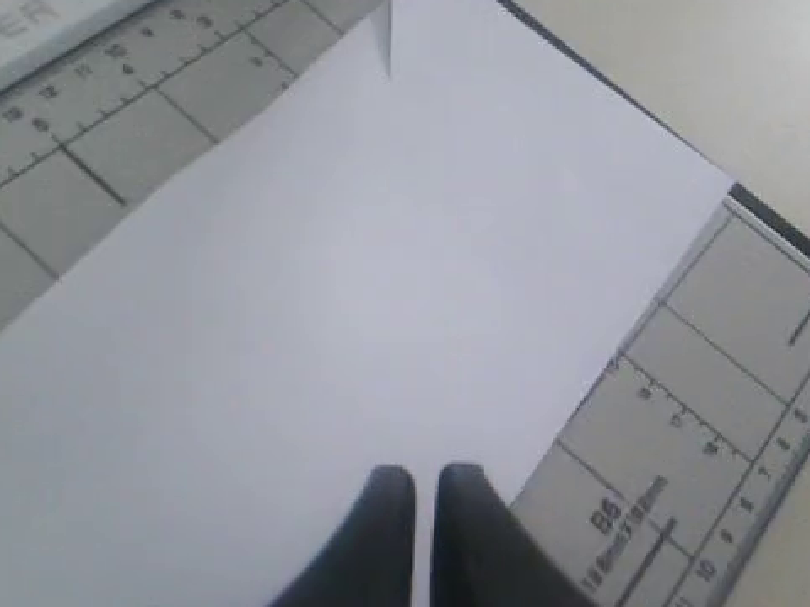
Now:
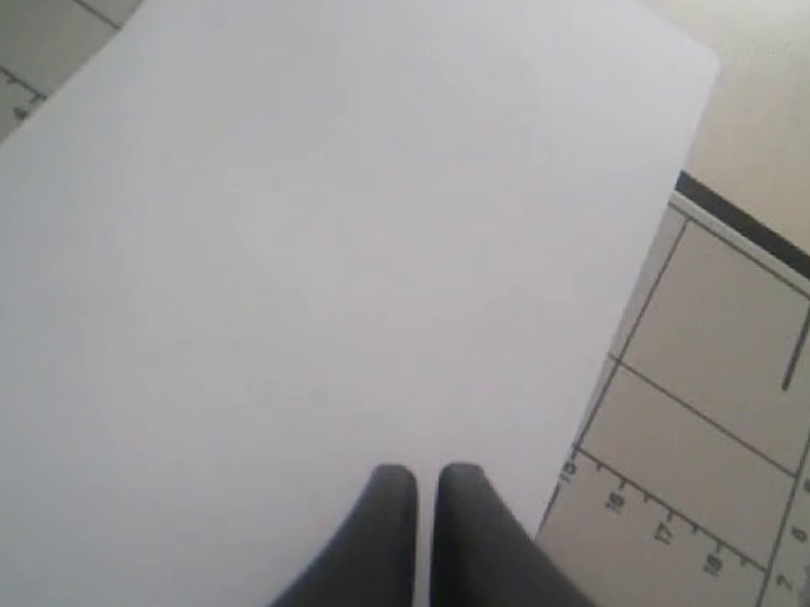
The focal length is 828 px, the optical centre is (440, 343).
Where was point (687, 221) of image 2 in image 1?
[732, 216]
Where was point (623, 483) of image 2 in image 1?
[652, 382]
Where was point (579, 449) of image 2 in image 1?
[624, 355]
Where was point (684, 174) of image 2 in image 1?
[737, 185]
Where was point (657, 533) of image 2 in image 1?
[671, 420]
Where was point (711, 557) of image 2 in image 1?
[710, 444]
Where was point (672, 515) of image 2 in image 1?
[685, 410]
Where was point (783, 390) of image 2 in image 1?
[789, 345]
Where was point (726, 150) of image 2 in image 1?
[791, 185]
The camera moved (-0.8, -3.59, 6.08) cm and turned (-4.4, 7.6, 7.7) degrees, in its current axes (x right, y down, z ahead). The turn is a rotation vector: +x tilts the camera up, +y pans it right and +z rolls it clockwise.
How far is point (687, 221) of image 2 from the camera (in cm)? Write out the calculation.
In image 1: (732, 216)
Lens distortion: small
With the camera's turn undone = (732, 216) rotated by (4.4, -7.6, -7.7) degrees = (594, 126)
Shift in y = 126 - 221 = -95 px
Pixels from centre = 126 - 343 = -217 px
Depth = (focal length * move down - pixels from centre * move ahead) / shift = (828 * (-3.59) - (-217) * 6.08) / (-95) = (-2972.52 - (-1319.36)) / (-95) = -1653.16 / (-95) = 17.4 cm
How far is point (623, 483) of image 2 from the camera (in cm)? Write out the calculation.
In image 1: (652, 382)
Lens distortion: small
With the camera's turn undone = (652, 382) rotated by (4.4, -7.6, -7.7) degrees = (538, 297)
Shift in y = 297 - 483 = -186 px
Pixels from centre = 297 - 343 = -46 px
Depth = (focal length * move down - pixels from centre * move ahead) / shift = (828 * (-3.59) - (-46) * 6.08) / (-186) = (-2972.52 - (-279.68)) / (-186) = -2692.84 / (-186) = 14.5 cm
